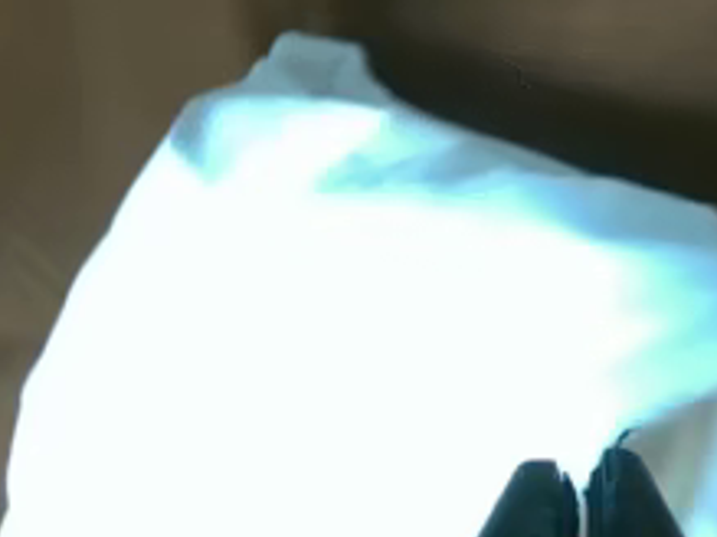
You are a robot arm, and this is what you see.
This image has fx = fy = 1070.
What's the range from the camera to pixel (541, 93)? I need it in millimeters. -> 261 millimeters or so.
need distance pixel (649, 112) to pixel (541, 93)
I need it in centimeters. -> approx 3 centimeters
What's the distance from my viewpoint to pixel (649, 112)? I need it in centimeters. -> About 24 centimeters.
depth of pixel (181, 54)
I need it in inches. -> Maybe 15 inches.
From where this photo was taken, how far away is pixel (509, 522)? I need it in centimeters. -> The camera is 8 centimeters from pixel (509, 522).
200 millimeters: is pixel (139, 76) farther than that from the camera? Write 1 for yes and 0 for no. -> 1
